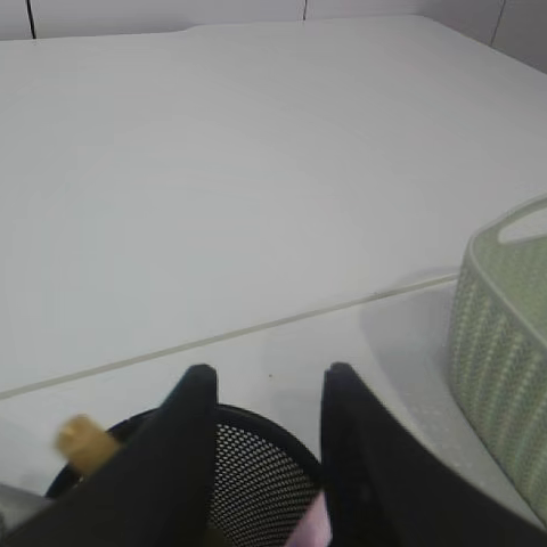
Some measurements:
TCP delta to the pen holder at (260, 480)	left by 0.2cm; down by 5.6cm; forward by 3.8cm
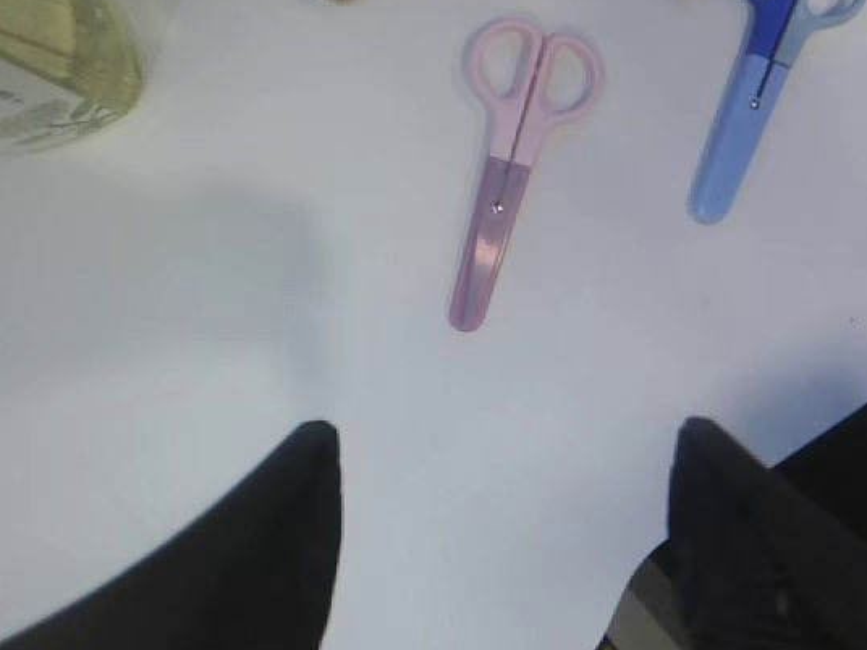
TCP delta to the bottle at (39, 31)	left by 12.5cm; up by 5.4cm; forward by 12.3cm
